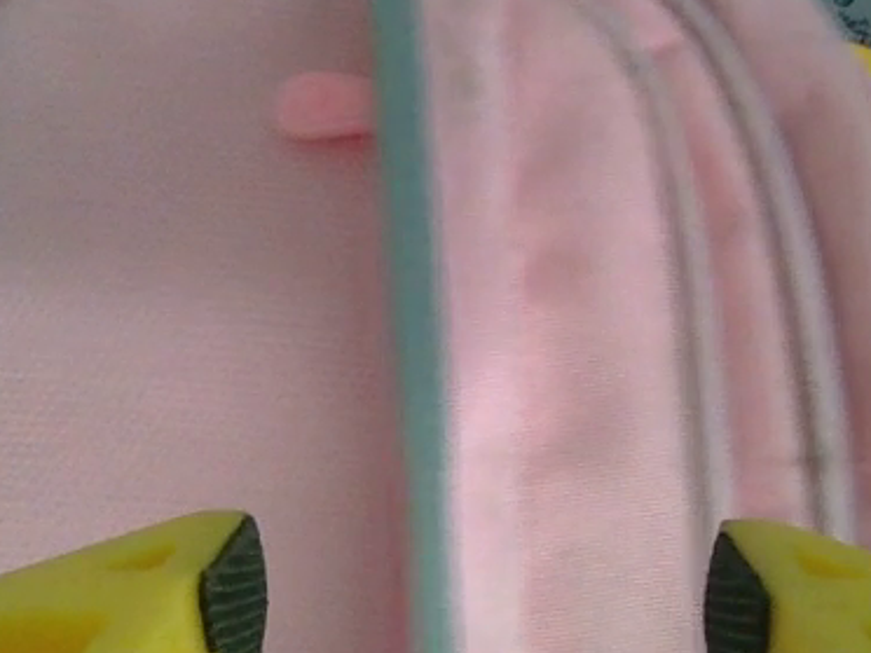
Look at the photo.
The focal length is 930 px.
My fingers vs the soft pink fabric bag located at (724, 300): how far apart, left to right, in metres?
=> 0.045 metres right, approximately.
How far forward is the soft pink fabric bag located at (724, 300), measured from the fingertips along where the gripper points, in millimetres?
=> 82 millimetres in the pointing direction.
